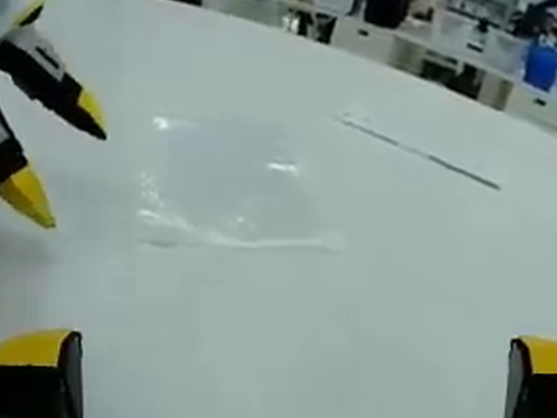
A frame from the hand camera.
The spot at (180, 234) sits 318 millimeters from the camera.
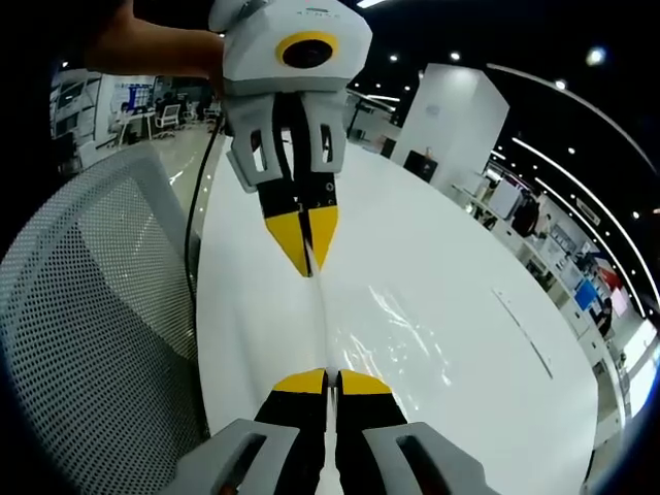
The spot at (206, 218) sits 311 millimeters from the camera.
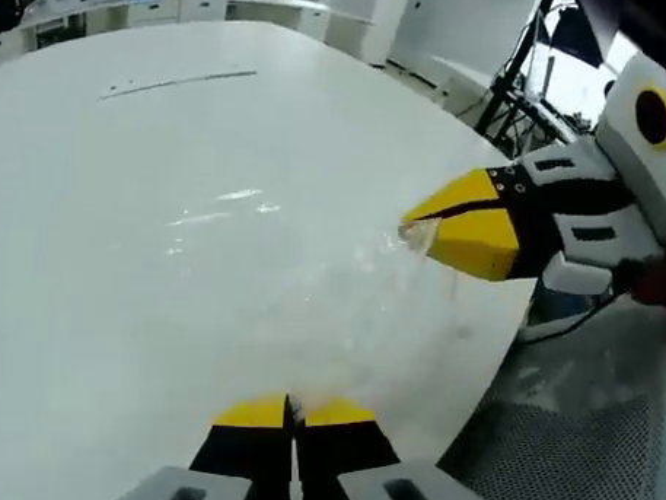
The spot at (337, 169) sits 358 millimeters from the camera.
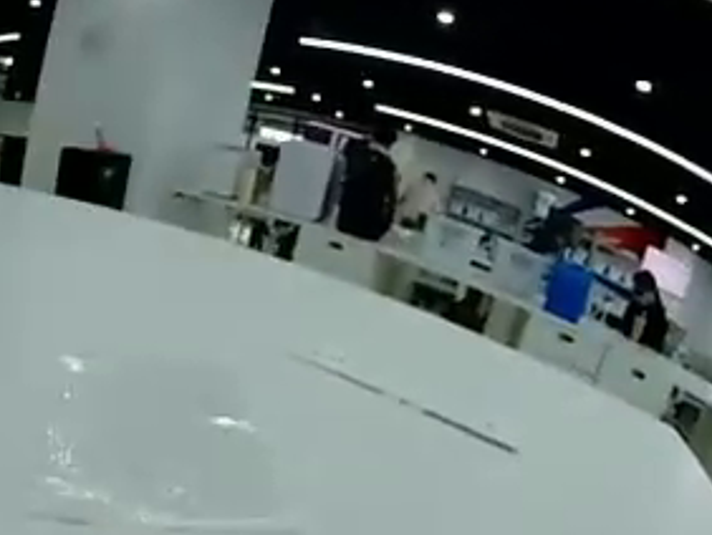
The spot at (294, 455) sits 405 millimeters from the camera.
